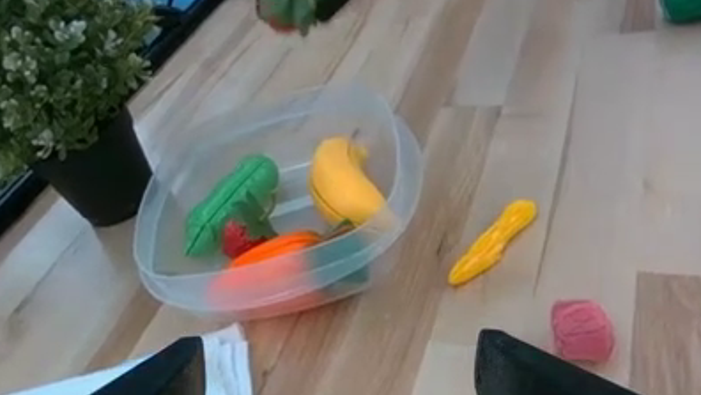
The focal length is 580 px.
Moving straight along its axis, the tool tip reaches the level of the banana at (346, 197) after 9 inches.
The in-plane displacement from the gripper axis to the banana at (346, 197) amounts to 1 inch right and 1 inch down.
